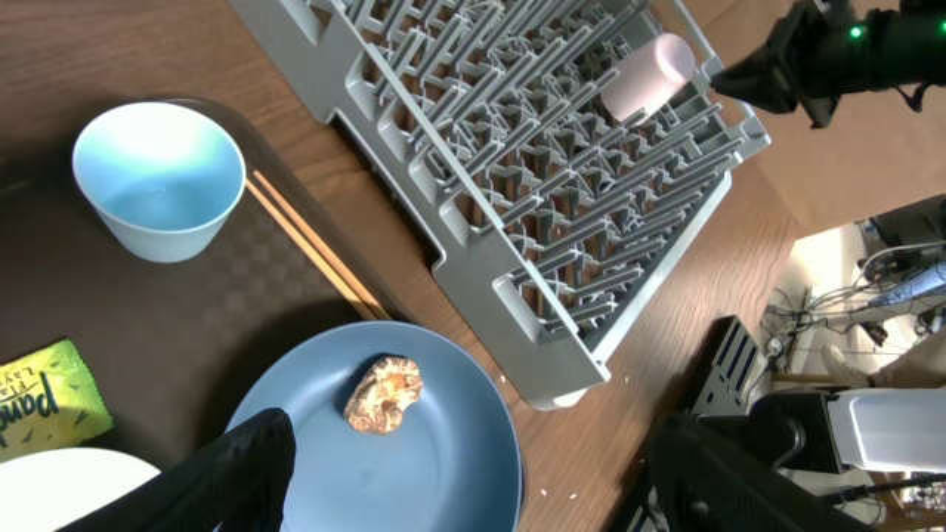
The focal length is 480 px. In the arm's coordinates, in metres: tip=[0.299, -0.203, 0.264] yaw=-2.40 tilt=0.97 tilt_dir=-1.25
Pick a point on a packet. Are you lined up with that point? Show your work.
Packet: at (43, 398)
Where the gripper would land, going straight down: (256, 454)
Offset right in the picture: about -0.114 m
Offset up in the picture: about 0.026 m
Picture right, in the arm's axes = (cos(yaw), sin(yaw)) = (cos(-2.40), sin(-2.40)) = (-0.737, -0.675)
Picture up, in the arm's axes = (-sin(yaw), cos(yaw)) = (0.675, -0.737)
Move = offset right * picture right + offset up * picture up = -0.114 * (-0.737, -0.675) + 0.026 * (0.675, -0.737) = (0.102, 0.058) m
Goal = tip + move = (0.299, -0.203) + (0.102, 0.058) = (0.401, -0.145) m
Distance to move = sqrt(0.102^2 + 0.058^2) = 0.117 m
Lined up (within 0.02 m)? 0.117 >= 0.02, so no
